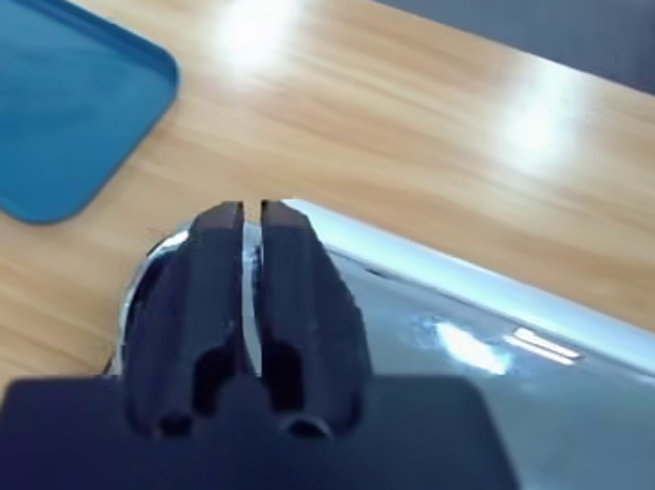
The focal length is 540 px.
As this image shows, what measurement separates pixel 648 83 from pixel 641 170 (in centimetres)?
132.1

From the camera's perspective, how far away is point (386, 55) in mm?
430

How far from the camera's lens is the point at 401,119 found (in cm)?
40.8

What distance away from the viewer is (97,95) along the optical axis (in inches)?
14.56

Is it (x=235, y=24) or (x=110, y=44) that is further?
(x=235, y=24)

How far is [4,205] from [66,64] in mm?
123

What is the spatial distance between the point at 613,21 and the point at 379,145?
1.538m

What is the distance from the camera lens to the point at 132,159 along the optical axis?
35.6cm

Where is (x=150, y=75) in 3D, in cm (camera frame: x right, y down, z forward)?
(-12.8, -12.4, 38.5)

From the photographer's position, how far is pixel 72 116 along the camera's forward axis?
35.9 cm

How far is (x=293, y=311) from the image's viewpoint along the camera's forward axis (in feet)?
0.262

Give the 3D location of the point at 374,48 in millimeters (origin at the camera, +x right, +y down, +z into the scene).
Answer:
(35, -152, 432)

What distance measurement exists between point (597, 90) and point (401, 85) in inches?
5.98

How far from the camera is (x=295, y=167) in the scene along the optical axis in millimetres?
375

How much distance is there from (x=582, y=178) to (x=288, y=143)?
0.682ft

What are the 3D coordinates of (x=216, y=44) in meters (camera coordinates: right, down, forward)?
(-0.084, -0.153, 0.408)

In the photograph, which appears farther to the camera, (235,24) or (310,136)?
(235,24)

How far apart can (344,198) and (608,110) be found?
221mm

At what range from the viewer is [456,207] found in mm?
383

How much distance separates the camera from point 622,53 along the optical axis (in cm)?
157.4
